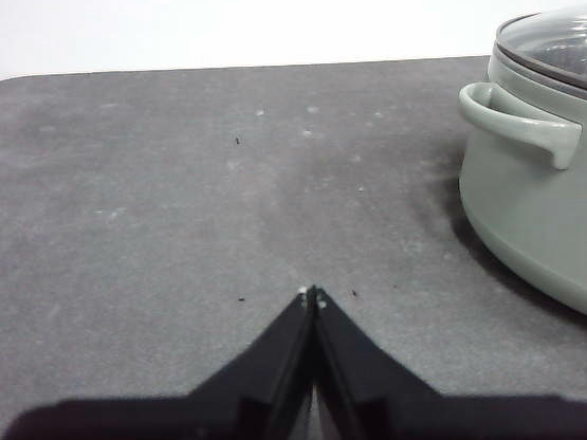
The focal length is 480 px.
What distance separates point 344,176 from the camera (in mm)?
439

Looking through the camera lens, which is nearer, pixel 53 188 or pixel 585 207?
pixel 585 207

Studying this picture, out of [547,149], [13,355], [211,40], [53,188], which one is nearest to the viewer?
[547,149]

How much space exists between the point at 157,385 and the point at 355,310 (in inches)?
4.75

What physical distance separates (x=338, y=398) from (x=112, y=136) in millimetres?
491

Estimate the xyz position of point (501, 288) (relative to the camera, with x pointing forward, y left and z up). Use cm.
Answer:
(31.0, -13.6, -4.5)

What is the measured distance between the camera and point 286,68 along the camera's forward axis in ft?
2.35

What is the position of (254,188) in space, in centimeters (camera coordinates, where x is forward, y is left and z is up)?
(42.3, 3.4, 2.8)

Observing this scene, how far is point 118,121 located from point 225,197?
0.22 m

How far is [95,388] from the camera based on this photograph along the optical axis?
25.7 cm

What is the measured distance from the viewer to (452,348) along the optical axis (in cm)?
27.1

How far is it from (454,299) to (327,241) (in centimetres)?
10.0

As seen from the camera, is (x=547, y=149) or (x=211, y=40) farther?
(x=211, y=40)

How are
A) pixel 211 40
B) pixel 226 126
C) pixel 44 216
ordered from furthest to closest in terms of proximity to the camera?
pixel 211 40
pixel 226 126
pixel 44 216

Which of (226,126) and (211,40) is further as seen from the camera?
(211,40)

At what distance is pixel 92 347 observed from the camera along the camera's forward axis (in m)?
0.28

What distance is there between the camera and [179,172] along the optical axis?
449 millimetres

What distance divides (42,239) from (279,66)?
0.47 m

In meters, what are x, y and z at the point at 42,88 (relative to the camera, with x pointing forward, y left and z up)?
(0.656, 0.335, 0.177)

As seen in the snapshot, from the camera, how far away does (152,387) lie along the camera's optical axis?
0.26 m

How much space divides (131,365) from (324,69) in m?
0.55

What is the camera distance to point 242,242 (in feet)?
1.17

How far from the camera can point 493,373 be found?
0.840 feet
